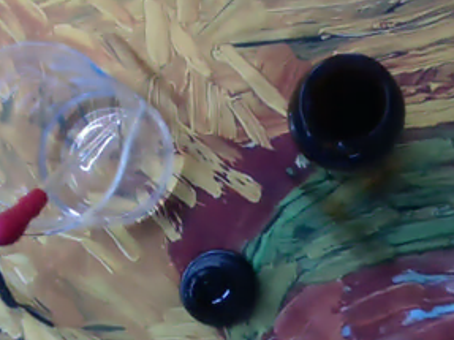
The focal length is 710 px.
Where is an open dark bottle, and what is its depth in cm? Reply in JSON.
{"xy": [347, 108], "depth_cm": 30.7}
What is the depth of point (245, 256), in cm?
41.0
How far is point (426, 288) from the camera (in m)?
0.399
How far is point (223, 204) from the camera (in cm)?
41.1
